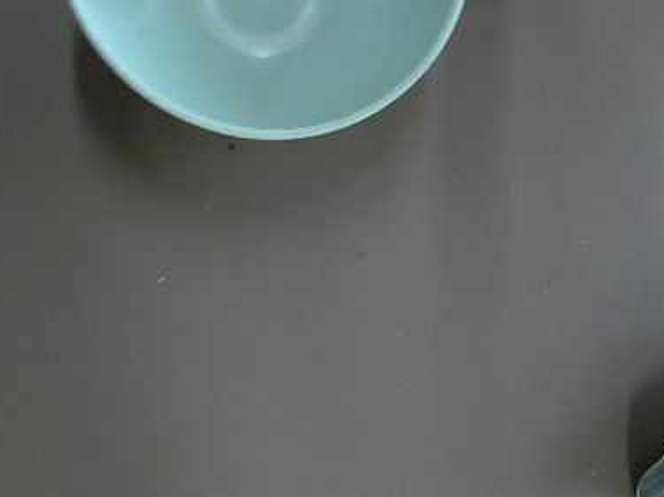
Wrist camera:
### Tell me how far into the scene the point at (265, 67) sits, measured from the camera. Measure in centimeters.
30.6 cm

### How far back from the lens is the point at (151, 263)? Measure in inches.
12.2 in

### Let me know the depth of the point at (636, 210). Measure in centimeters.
33.5 cm

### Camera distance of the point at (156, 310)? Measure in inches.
12.2 in

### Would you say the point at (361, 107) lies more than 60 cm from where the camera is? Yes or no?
no

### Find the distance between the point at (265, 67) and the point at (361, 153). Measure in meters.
0.050 m

